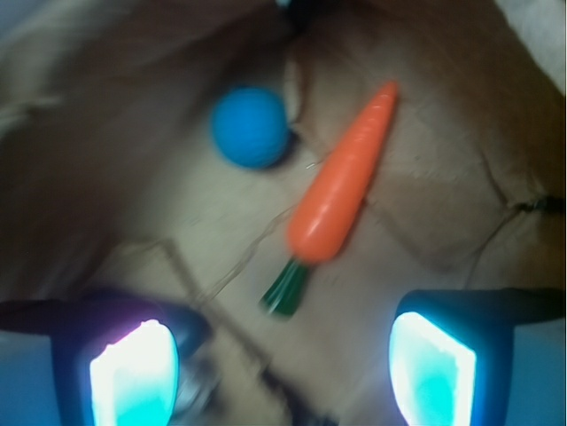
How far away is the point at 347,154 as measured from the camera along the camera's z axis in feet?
0.449

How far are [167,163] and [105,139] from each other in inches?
1.40

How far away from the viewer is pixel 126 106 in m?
0.134

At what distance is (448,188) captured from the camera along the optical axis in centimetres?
14.6

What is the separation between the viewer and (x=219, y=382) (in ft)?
0.537

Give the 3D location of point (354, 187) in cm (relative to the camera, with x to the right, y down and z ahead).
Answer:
(4.1, -1.4, 14.0)

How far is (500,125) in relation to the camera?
4.96 inches

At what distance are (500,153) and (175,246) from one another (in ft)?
0.577

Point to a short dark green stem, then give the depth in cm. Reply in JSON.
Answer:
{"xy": [286, 288], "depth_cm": 15.0}

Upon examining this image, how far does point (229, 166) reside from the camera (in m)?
0.164

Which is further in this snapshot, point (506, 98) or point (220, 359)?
point (220, 359)

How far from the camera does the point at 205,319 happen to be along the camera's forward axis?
16.4 centimetres

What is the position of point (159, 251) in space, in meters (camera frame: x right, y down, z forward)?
(-0.064, 0.020, 0.169)

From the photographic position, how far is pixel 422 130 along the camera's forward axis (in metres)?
0.149

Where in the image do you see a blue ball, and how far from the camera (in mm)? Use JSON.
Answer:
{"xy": [251, 127], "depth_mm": 128}

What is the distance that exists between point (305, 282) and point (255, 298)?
0.029 m

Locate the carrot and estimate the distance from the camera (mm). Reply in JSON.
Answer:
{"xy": [342, 190], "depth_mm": 139}

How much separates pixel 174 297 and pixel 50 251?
7.1 cm
